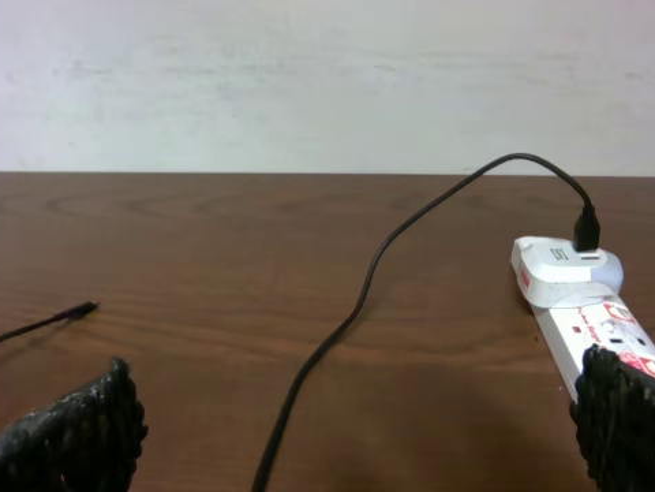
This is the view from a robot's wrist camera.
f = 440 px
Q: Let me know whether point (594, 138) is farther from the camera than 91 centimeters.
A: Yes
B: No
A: B
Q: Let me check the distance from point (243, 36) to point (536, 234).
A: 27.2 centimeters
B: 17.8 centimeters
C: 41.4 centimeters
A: C
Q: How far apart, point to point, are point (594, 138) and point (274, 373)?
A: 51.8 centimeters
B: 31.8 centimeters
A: A
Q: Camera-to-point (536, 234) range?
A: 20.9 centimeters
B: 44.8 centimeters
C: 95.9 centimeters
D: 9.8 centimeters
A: B
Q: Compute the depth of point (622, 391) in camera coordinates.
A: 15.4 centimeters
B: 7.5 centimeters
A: B
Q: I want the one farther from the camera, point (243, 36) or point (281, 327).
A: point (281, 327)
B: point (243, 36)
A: B
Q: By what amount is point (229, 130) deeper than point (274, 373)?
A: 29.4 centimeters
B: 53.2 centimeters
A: A
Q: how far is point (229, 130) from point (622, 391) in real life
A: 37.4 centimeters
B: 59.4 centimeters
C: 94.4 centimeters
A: B
